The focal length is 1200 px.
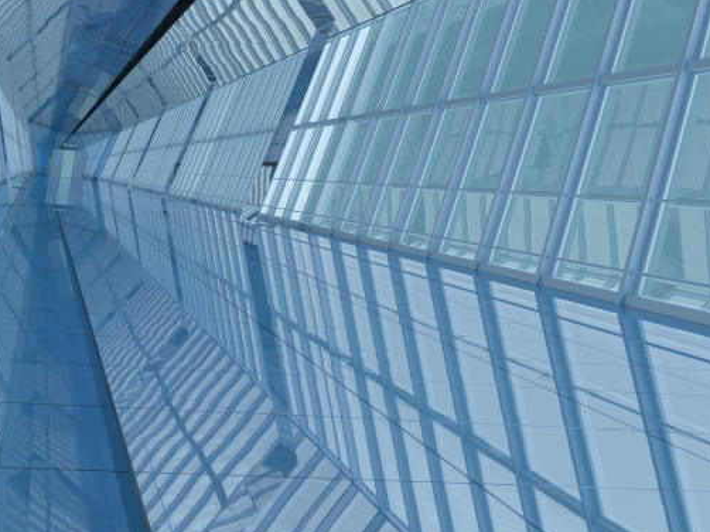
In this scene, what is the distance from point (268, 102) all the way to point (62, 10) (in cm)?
1240

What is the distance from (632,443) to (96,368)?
7.17 feet

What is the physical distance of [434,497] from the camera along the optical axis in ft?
12.5

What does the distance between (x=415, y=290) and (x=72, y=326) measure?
5014 millimetres

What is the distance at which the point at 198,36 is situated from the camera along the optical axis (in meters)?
26.2

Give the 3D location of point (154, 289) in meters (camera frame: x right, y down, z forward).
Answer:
(-1.45, 0.15, 9.40)

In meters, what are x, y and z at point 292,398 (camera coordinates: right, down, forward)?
(-0.25, 0.48, 5.23)

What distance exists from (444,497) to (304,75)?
23.5 metres

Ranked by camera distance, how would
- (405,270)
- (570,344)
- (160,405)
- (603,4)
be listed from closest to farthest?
(160,405)
(570,344)
(405,270)
(603,4)

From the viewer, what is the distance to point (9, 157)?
42.8 m

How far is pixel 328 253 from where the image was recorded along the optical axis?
54.3ft

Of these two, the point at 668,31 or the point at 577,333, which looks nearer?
the point at 577,333

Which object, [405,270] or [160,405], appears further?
[405,270]

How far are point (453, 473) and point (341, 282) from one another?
7603mm

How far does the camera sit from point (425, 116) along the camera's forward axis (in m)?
36.2

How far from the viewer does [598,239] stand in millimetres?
34342

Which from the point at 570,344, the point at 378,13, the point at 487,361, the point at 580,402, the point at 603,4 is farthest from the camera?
the point at 603,4

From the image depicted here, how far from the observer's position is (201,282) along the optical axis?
10.4 metres

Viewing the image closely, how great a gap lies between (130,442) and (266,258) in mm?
10301

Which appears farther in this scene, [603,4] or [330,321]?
[603,4]

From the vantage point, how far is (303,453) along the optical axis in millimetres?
4229

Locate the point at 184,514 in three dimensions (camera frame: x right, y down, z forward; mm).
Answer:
(-420, 566, 3395)

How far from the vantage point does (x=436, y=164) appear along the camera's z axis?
34.8 metres
